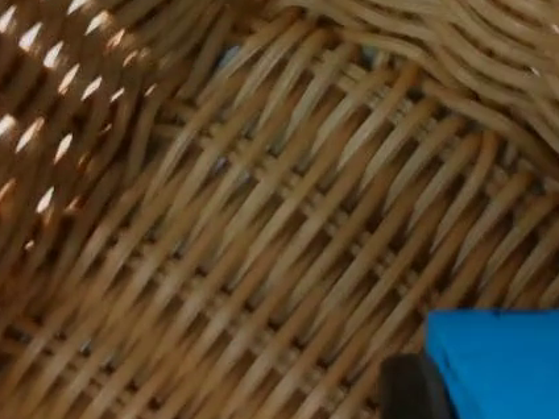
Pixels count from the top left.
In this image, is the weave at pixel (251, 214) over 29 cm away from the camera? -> no
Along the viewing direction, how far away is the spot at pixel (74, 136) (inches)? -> 5.8 in
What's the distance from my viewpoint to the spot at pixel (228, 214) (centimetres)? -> 15.0 cm
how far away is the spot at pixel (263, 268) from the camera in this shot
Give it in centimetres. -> 14.9 cm
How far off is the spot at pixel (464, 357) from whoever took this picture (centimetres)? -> 10.8 cm
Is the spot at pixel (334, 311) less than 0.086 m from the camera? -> no
